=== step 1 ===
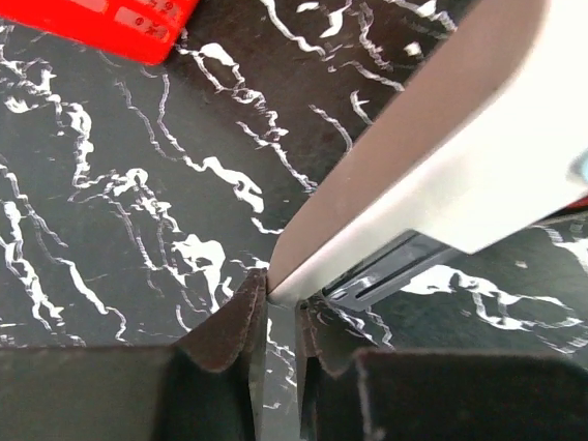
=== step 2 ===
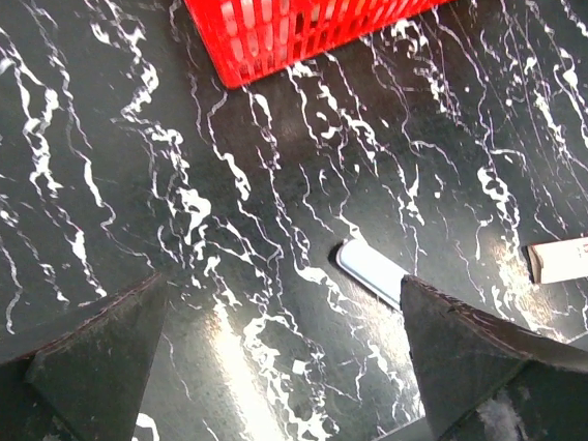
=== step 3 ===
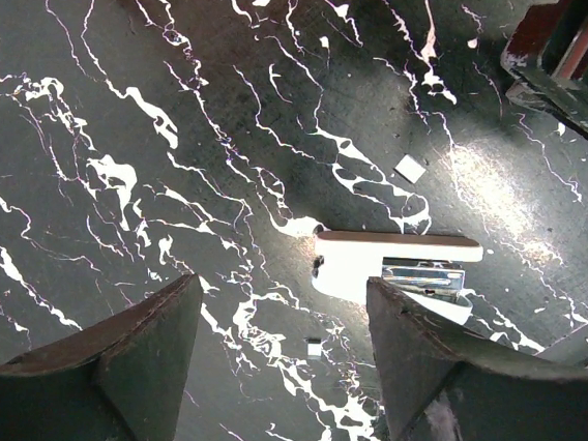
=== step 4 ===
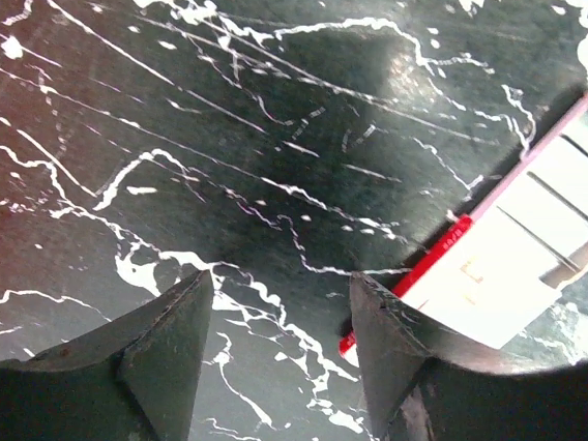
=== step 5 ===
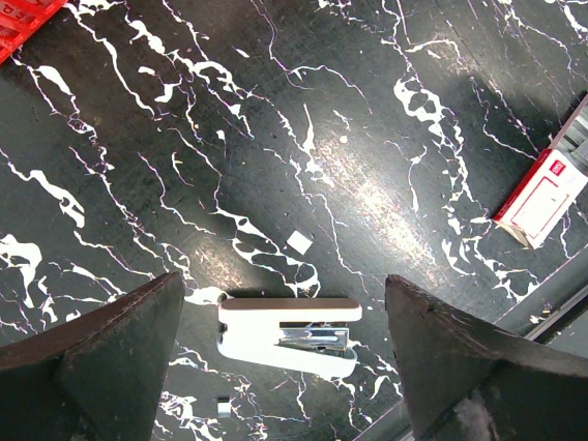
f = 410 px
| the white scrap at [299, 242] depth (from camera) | 310 mm |
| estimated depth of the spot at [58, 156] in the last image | 287 mm |
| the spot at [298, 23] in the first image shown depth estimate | 239 mm |
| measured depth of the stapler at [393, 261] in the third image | 257 mm |
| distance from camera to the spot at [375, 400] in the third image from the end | 304 mm |
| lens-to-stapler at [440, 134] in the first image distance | 63 mm |
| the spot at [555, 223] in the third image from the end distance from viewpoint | 264 mm |
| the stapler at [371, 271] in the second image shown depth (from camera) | 376 mm |
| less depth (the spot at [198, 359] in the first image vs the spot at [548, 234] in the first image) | the spot at [198, 359] in the first image |
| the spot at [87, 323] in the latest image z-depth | 92 mm |
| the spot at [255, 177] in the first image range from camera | 250 mm |
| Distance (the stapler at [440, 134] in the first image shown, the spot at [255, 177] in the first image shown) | 193 mm |
